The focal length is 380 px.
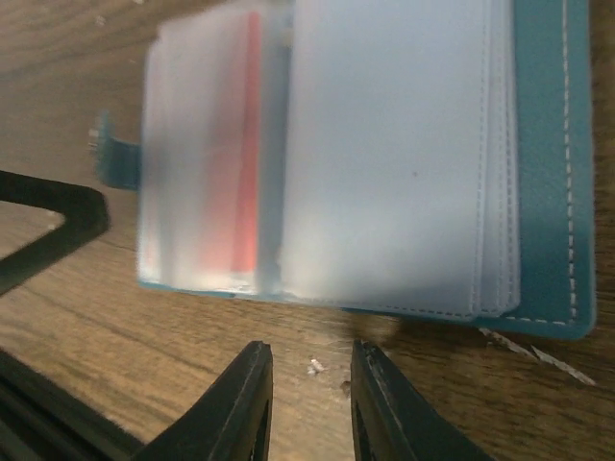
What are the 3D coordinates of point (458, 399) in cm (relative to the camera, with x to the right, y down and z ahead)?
(3.9, 4.3, 9.5)

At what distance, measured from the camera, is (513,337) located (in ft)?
0.291

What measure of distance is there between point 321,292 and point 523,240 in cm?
4.8

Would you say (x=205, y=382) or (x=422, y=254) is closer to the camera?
(x=422, y=254)

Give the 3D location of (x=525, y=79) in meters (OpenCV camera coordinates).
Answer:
(0.050, -0.034, 0.085)

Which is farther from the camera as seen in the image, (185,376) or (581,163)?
(185,376)

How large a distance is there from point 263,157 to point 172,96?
0.050 meters

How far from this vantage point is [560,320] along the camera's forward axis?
0.254 feet

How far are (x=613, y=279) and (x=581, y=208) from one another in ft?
0.057

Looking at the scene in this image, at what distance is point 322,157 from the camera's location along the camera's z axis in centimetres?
9.7

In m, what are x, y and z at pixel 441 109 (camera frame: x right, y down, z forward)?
(0.032, -0.028, 0.088)

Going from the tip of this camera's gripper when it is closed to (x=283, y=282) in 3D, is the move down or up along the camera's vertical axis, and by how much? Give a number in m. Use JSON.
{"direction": "up", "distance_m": 0.020}

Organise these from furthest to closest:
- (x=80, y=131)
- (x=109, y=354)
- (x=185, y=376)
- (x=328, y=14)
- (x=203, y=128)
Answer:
(x=80, y=131)
(x=109, y=354)
(x=185, y=376)
(x=203, y=128)
(x=328, y=14)

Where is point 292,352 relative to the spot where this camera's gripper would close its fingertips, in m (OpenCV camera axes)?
(-0.006, 0.005, 0.027)

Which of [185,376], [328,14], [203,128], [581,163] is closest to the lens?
[581,163]

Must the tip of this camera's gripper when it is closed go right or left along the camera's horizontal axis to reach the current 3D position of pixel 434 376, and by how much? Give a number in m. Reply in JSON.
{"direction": "right", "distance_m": 0.032}

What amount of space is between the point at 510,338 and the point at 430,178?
0.043 meters

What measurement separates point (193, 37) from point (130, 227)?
3.48 inches

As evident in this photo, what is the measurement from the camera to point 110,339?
17.7cm

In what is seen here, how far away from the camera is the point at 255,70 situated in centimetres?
11.7

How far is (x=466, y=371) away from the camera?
9.4 centimetres

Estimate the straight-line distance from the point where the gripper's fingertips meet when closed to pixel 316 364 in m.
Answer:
0.023

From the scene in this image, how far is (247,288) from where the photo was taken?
0.113 metres

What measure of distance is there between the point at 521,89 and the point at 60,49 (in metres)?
0.249

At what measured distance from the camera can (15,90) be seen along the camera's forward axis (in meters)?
0.250

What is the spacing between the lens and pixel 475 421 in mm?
92

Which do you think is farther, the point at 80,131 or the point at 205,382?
the point at 80,131
